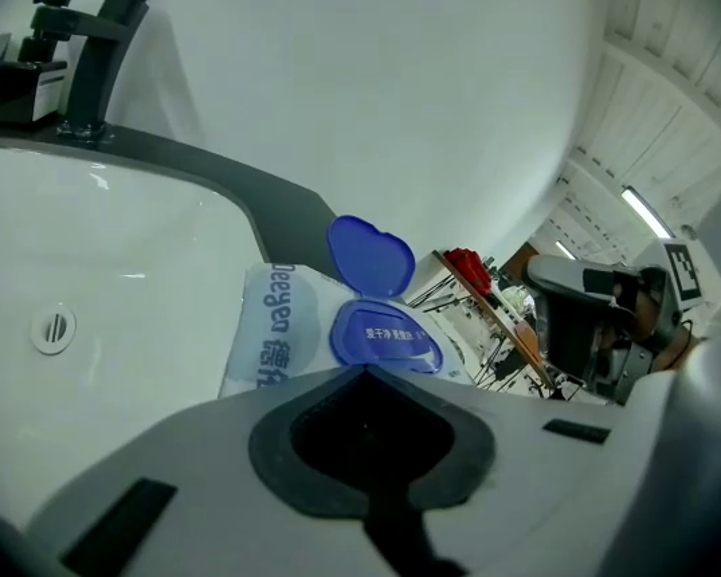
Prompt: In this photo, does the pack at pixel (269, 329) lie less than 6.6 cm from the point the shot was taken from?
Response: no

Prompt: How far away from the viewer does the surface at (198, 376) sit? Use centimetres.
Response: Measured from the camera, the surface at (198, 376) is 8.7 cm away.

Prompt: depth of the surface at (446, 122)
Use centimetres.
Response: The surface at (446, 122) sits 42.4 cm from the camera.

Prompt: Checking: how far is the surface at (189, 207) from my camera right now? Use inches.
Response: The range from the camera to the surface at (189, 207) is 6.6 in.

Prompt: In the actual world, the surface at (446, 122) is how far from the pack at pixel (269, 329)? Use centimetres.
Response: The real-world distance between the surface at (446, 122) and the pack at pixel (269, 329) is approximately 63.9 cm.

